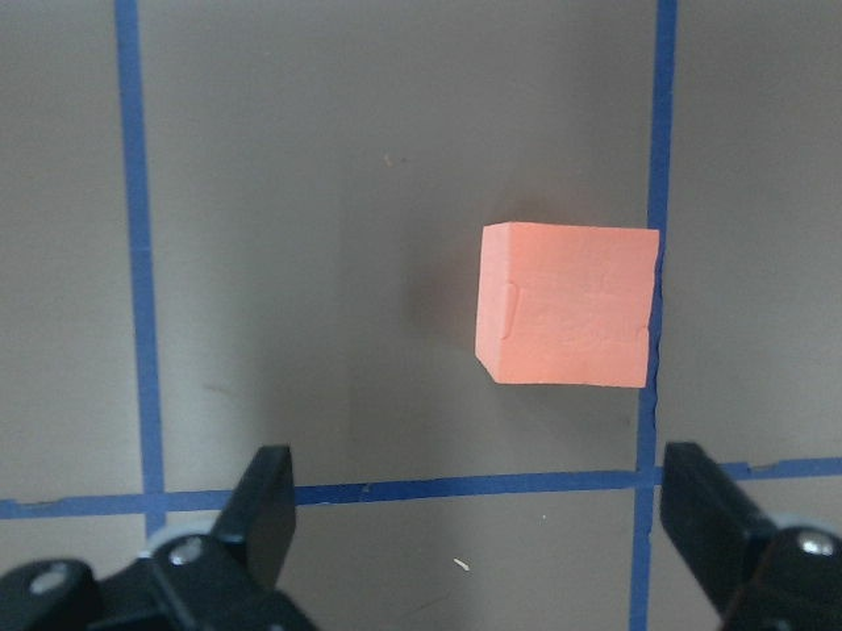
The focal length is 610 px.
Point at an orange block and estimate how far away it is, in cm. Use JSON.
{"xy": [566, 289], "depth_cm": 21.4}
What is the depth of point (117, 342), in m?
0.253
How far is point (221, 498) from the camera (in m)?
0.263
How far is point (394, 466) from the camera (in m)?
0.268
